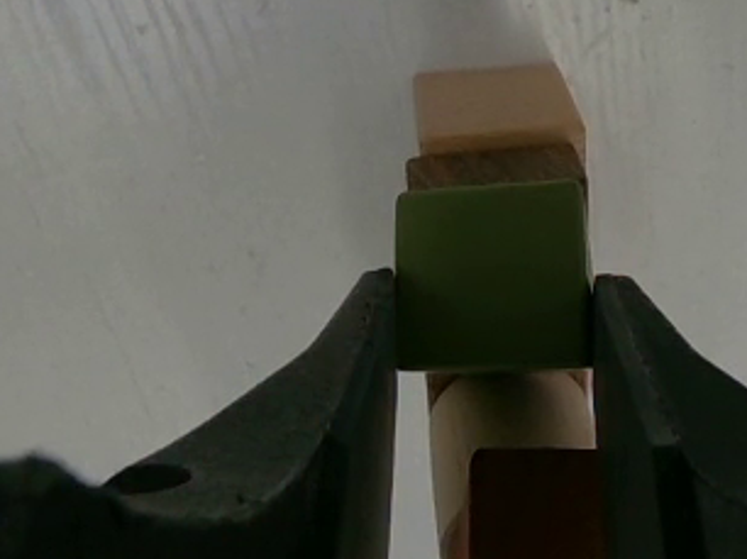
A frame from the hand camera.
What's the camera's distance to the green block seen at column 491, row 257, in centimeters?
~14.5 cm

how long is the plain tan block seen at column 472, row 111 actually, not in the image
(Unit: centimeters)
~3.0 cm

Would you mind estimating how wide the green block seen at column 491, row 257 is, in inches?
~1.1 in

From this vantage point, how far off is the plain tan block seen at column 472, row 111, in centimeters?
~18.1 cm

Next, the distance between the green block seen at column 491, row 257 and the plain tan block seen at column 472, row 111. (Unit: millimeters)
~43 mm

